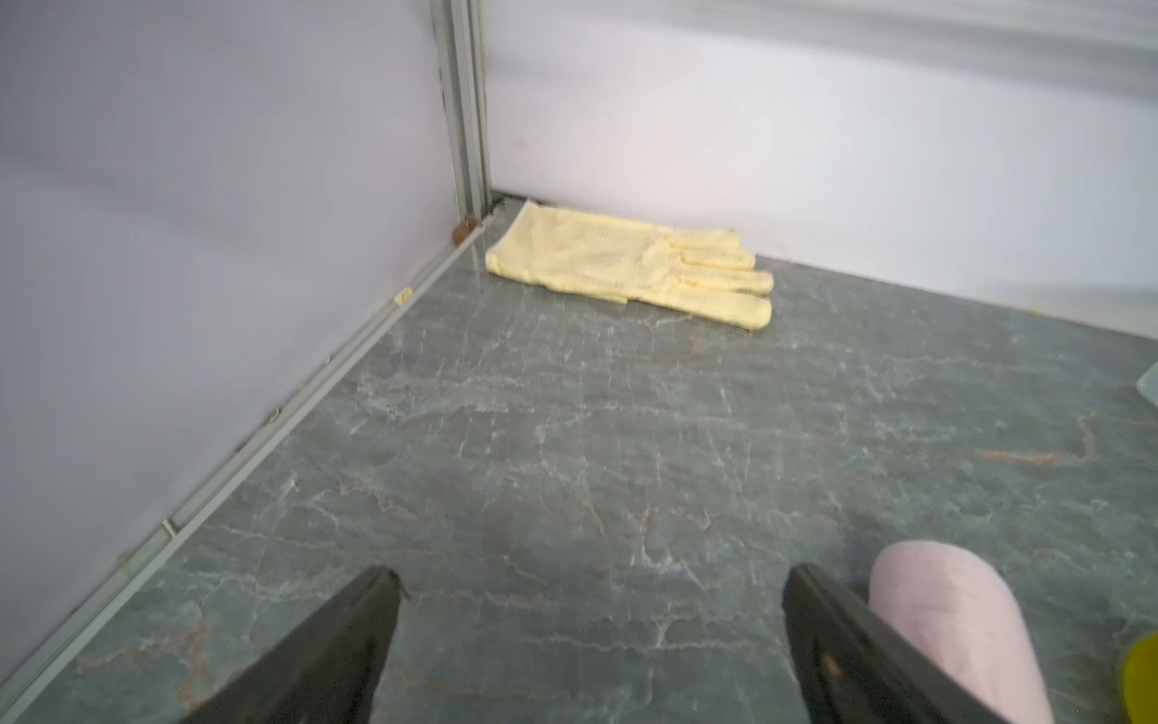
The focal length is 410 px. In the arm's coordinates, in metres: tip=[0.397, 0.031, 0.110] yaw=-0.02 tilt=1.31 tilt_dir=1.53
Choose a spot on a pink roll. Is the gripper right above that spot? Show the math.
Pink roll: pixel (952, 620)
Going straight down, the gripper lands at: (562, 690)
Error right in the image ≈ 0.137 m
Error up in the image ≈ 0.012 m
Image right, in the arm's axes = (cos(yaw), sin(yaw)) = (cos(-0.02), sin(-0.02)) = (1.000, -0.020)
Image up, in the arm's axes = (-sin(yaw), cos(yaw)) = (0.020, 1.000)
Move = error right × image right + error up × image up = 0.137 × (1.000, -0.020) + 0.012 × (0.020, 1.000) = (0.137, 0.009) m
New position = tip + move = (0.397, 0.031) + (0.137, 0.009) = (0.534, 0.040) m
Distance to move = √(0.137² + 0.009²) = 0.137 m
Lined up (within 0.02 m)? 0.137 ≥ 0.02, so no
